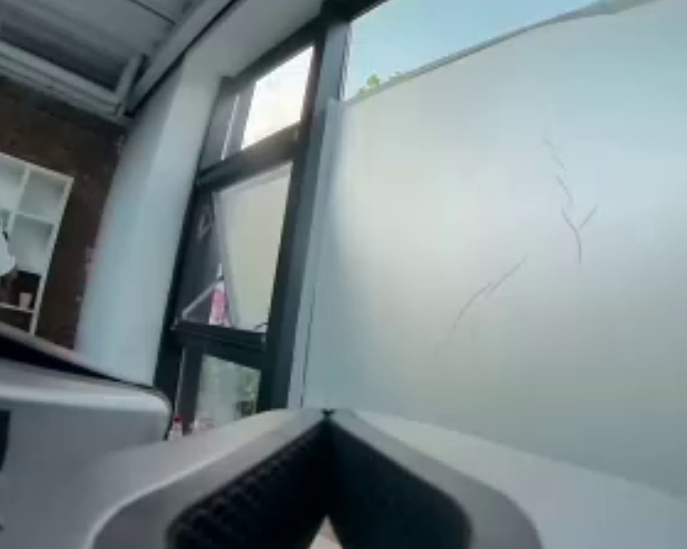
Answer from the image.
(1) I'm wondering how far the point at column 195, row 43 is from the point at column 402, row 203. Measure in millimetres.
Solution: ~1678 mm
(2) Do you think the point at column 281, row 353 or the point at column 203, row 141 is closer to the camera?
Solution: the point at column 281, row 353
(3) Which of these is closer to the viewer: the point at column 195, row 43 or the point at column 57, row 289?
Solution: the point at column 195, row 43
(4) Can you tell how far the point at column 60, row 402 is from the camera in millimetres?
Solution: ~87 mm
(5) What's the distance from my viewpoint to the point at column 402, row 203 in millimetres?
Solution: ~1050 mm
